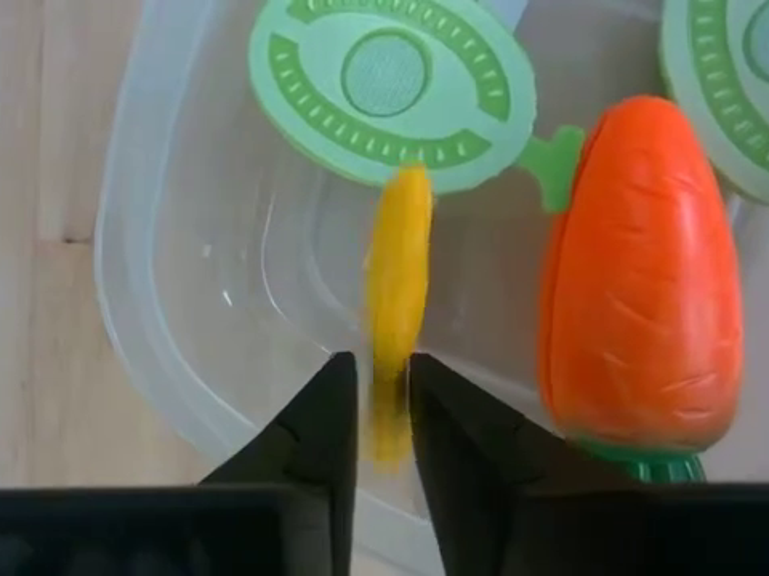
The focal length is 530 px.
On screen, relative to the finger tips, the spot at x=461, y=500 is lower.
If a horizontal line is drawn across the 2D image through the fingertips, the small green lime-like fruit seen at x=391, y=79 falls above it.
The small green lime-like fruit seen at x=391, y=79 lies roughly 0.066 metres from the fingertips.
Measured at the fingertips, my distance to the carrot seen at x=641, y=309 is 0.049 metres.
